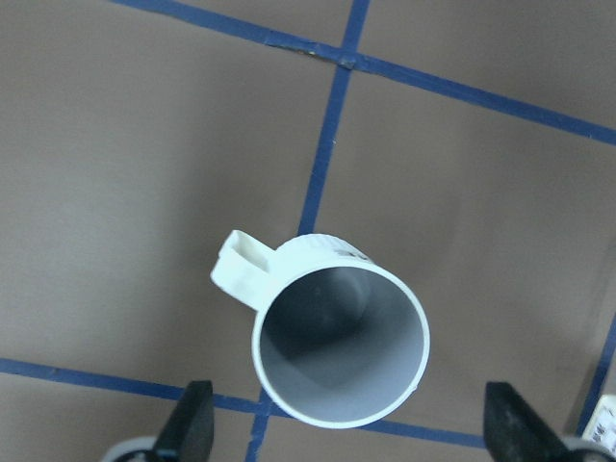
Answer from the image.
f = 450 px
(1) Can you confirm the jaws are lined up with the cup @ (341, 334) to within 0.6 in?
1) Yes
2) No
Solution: 2
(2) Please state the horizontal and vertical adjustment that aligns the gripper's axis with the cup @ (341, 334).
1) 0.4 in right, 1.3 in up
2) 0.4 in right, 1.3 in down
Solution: 2
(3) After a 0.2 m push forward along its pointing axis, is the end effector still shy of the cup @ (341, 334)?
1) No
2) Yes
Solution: 1
